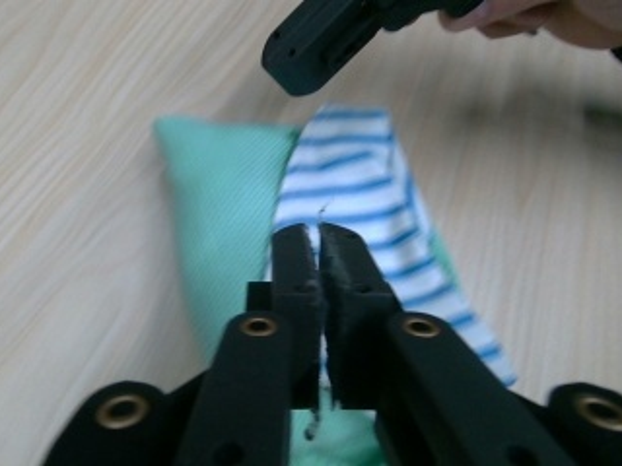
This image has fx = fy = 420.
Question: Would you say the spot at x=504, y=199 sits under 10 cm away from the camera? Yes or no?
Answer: no

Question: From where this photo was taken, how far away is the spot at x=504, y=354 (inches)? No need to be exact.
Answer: From the lens, the spot at x=504, y=354 is about 8 in away.

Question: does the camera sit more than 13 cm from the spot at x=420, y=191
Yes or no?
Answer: yes

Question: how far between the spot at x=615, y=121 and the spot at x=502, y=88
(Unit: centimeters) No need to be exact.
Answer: The vector from the spot at x=615, y=121 to the spot at x=502, y=88 has a length of 8 cm.

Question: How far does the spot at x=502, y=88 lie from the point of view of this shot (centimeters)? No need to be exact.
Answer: Along the camera's viewing axis, the spot at x=502, y=88 is 29 cm out.

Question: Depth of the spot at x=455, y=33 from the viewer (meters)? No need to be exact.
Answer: The camera sees the spot at x=455, y=33 at a depth of 0.31 m.

